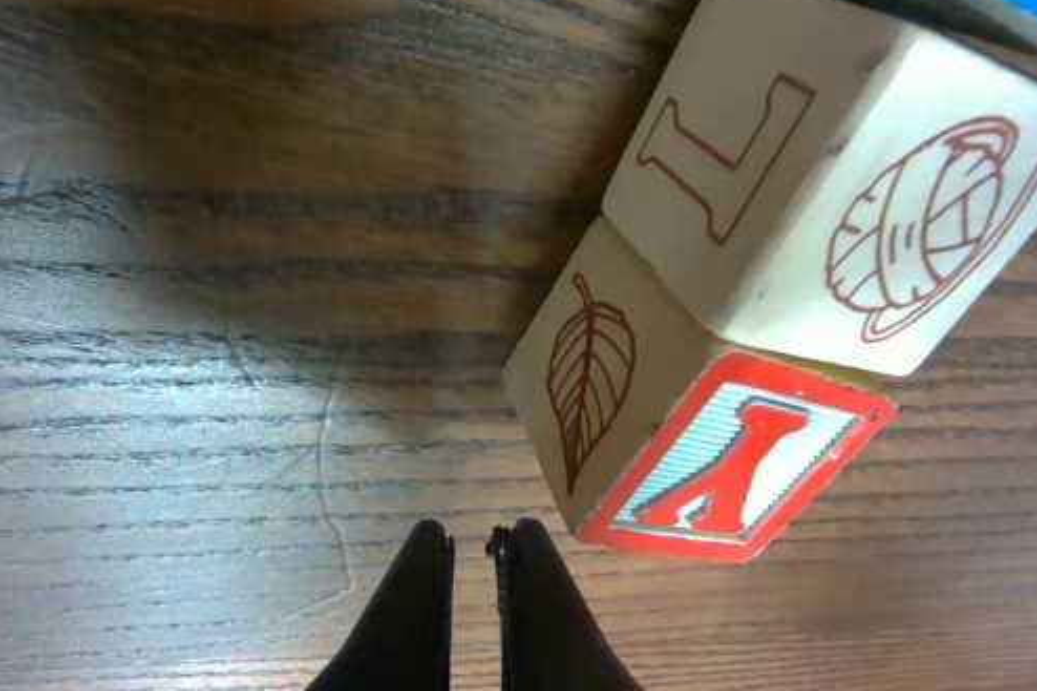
Not the length, the width: how wide is the whitish block seen at (851, 164), in cm? Tell me briefly.
Maybe 3.9 cm.
Compute the depth of the whitish block seen at (851, 164) in camera coordinates. Report lengths in cm. Answer in a sentence.
Its depth is about 5.7 cm.
